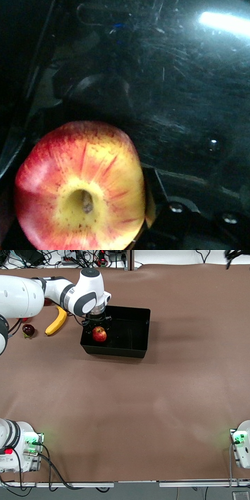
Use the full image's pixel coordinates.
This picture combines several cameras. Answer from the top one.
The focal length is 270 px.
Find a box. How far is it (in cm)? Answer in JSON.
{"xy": [166, 55], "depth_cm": 19.0}
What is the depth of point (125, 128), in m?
0.21
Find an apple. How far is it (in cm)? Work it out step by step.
Pixel: (81, 188)
Endpoints: (14, 185), (144, 185)
Size in pixels = 144 - 14 = 130 px
Physical size ≈ 6.5 cm
Depth = focal length × physical size / size in pixels = 270 × 6.5 / 130 = 13.5 cm
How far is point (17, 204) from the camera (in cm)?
13.2
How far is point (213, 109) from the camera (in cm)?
19.7
